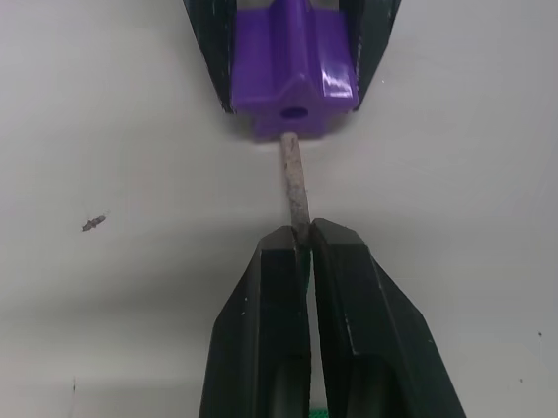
[request] Which is further into the scene, the spot at [303, 134] or the spot at [206, 382]?
[reply] spot at [303, 134]
[request] Which is further into the scene, the spot at [279, 183] or the spot at [326, 240]?
[reply] spot at [279, 183]
[request] The spot at [151, 383] is how far from the camera? Answer in meters.
[reply] 0.098
[request] Camera-to-spot at [104, 276] range? Answer in meters.
[reply] 0.108
[request] camera to the spot at [182, 184] distance pls
Answer in meters.
[reply] 0.113
